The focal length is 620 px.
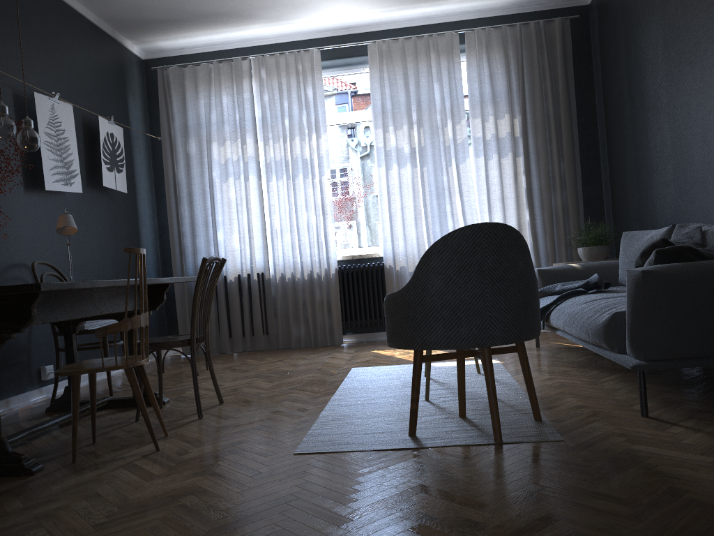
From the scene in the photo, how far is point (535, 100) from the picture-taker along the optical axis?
557cm

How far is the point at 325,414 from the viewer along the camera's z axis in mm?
2964

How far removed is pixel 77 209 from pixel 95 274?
1.74 ft

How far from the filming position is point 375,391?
3.41 meters

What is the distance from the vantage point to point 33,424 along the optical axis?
130 inches

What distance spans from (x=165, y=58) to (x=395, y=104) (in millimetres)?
2361

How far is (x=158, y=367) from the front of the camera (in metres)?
3.41

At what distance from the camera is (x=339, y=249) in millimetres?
5952

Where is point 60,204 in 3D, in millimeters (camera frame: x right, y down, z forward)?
(-2166, -533, 4514)

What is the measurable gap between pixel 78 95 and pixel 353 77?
8.39 ft

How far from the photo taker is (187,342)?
317cm

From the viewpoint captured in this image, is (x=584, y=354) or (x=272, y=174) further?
(x=272, y=174)

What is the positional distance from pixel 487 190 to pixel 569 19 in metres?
1.68

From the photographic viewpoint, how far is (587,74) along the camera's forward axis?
18.7 ft

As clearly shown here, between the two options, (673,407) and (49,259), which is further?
(49,259)

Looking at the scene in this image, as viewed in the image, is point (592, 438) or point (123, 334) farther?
point (123, 334)

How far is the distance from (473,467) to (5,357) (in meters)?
3.10

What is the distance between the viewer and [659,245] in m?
2.77

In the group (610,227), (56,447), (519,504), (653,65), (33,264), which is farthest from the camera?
(610,227)

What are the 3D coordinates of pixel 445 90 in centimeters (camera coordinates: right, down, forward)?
(81, -172, 568)

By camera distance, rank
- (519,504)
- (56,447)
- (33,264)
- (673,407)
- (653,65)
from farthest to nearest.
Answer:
(653,65), (33,264), (56,447), (673,407), (519,504)

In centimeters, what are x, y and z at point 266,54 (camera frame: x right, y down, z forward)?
(-85, -210, 581)

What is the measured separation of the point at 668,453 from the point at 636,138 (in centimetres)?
341
